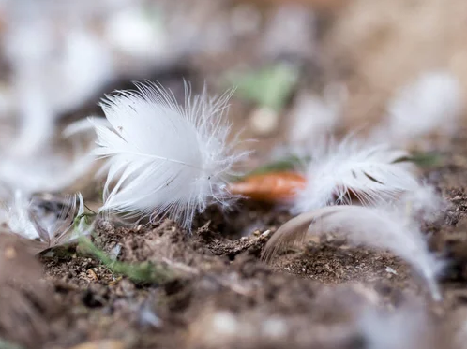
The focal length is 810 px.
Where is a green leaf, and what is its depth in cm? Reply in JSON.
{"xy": [128, 268], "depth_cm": 19.9}
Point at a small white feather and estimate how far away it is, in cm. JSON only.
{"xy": [366, 234], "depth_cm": 20.8}
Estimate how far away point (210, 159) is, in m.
0.220
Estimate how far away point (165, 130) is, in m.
0.212
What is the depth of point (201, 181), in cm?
21.8
